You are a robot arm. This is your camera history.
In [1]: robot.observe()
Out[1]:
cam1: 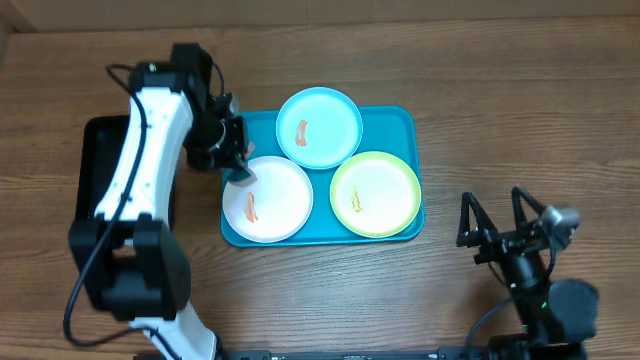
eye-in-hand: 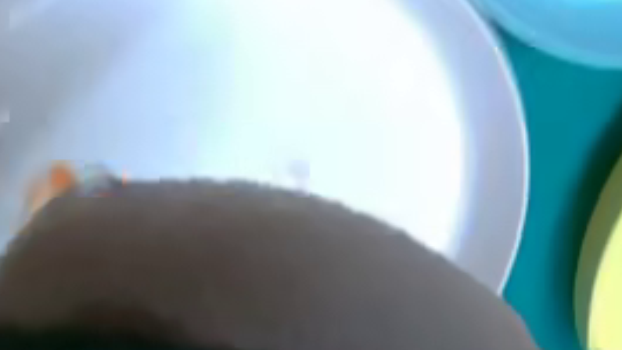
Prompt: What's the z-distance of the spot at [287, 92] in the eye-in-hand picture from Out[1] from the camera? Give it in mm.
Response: 211 mm.

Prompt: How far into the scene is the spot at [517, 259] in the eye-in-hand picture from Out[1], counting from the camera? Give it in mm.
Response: 266 mm.

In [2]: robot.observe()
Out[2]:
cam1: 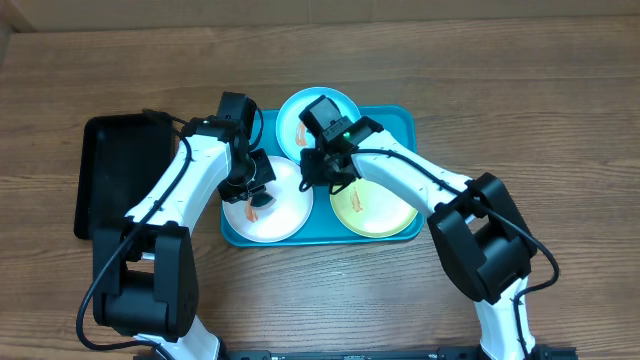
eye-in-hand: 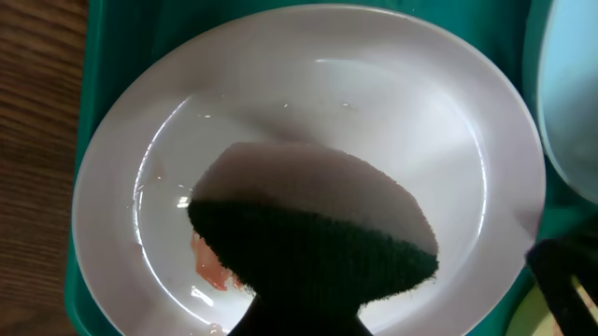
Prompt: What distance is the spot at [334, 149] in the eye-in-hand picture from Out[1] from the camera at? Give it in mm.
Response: 223 mm.

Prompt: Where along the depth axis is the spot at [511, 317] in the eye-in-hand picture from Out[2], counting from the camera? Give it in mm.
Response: 180 mm.

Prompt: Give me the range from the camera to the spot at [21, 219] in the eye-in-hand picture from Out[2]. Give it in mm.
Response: 130 mm.

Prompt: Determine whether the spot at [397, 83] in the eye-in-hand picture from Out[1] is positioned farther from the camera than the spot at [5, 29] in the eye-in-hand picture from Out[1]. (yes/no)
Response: Yes.

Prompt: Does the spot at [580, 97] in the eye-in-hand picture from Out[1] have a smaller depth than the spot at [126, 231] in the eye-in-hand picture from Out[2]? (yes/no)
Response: No.

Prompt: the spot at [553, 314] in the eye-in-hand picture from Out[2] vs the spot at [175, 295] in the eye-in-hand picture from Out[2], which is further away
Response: The spot at [175, 295] in the eye-in-hand picture from Out[2].

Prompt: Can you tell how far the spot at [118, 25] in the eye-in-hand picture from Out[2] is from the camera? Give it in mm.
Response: 98 mm.

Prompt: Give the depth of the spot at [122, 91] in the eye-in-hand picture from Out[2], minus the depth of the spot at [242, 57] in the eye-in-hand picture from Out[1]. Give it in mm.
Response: -98 mm.

